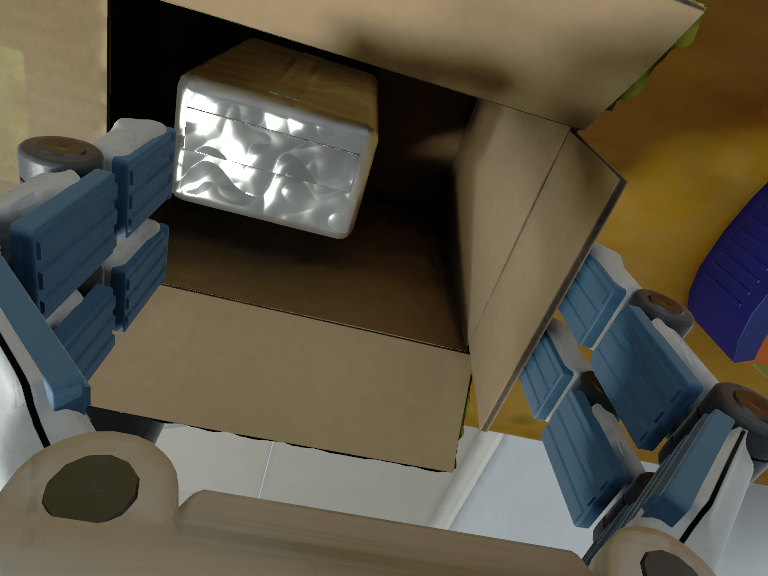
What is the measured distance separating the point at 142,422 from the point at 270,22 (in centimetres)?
70.6

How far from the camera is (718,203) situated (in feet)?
1.112

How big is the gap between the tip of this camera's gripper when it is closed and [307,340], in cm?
6.3

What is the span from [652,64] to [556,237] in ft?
0.169

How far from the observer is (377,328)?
8.17 inches

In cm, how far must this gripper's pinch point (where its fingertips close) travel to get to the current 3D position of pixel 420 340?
7.0

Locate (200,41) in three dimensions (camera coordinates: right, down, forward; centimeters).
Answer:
(-10.0, -13.4, 27.8)

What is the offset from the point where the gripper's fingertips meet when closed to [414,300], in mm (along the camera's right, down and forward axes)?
(19, 12, 86)

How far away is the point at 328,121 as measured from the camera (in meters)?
0.187

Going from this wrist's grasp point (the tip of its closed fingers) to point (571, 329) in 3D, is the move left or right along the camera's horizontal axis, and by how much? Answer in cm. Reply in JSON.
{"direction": "right", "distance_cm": 5.7}

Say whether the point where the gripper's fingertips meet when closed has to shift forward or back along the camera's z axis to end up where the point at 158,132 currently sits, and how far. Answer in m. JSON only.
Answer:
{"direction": "back", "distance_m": 0.025}

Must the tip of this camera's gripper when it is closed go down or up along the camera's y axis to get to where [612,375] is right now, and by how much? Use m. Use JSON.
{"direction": "down", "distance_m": 0.027}

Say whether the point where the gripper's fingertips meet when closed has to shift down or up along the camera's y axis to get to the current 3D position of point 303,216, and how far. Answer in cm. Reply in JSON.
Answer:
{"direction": "up", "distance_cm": 2.2}

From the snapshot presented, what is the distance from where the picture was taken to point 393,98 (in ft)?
0.969

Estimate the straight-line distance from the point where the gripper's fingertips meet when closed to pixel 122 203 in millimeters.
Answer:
65

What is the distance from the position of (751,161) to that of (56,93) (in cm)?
37.4

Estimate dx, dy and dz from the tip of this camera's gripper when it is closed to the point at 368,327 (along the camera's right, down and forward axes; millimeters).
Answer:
(-1, 22, 58)

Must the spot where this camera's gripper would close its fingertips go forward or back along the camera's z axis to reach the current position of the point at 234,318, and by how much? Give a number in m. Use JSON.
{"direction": "forward", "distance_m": 0.047}

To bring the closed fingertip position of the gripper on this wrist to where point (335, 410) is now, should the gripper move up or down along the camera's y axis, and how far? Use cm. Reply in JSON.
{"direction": "down", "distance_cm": 5.4}

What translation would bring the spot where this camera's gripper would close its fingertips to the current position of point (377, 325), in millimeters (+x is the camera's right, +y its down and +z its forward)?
(3, 22, 61)
